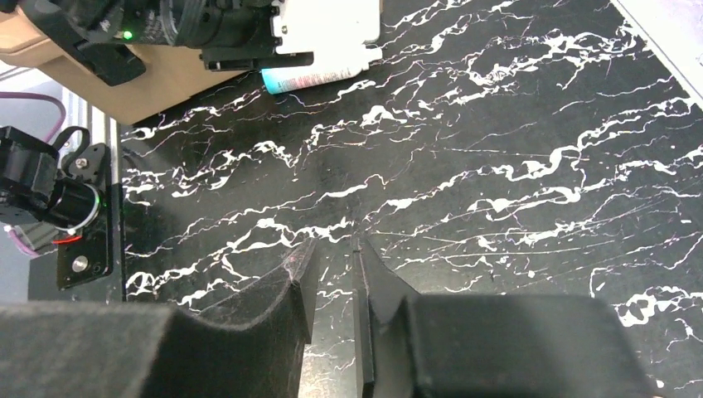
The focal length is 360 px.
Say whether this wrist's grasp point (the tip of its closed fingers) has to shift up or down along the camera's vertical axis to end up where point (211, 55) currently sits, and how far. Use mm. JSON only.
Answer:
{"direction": "up", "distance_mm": 135}

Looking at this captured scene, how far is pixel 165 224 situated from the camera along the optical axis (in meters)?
0.45

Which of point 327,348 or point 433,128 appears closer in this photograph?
point 327,348

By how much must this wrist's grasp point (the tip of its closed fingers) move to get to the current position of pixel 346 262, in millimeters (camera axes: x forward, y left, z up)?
(251, -2, -49)

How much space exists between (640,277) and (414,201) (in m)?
0.23

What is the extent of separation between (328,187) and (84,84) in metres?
0.31

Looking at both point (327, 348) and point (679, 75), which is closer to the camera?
point (327, 348)

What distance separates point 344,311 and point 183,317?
357 mm

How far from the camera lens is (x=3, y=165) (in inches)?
13.70

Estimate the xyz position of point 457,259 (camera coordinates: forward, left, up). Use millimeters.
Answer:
(383, -112, -61)

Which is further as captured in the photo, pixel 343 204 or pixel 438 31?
pixel 438 31

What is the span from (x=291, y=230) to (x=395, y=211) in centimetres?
12.4

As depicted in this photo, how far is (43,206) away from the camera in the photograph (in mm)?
386

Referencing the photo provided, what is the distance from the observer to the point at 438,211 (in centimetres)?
40.5

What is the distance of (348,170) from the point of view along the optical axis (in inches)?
17.34

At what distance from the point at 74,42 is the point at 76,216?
0.673 feet

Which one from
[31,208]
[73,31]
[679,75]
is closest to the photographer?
[73,31]

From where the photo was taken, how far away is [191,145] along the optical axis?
19.33 inches

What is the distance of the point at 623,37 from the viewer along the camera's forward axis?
0.45 meters

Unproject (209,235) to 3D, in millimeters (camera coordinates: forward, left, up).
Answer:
(437, 174, -40)

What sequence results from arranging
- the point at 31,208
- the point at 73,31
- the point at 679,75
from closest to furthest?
the point at 73,31
the point at 31,208
the point at 679,75

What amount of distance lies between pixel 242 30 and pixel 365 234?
24.1 centimetres

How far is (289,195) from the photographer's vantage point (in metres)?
0.44

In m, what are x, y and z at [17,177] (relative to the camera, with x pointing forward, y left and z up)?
(0.356, 0.335, 0.025)

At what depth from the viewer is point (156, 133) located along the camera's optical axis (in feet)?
1.67

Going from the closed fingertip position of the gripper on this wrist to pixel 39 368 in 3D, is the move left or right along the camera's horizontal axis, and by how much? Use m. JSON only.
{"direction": "left", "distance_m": 0.018}

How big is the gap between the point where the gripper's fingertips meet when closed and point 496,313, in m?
0.12
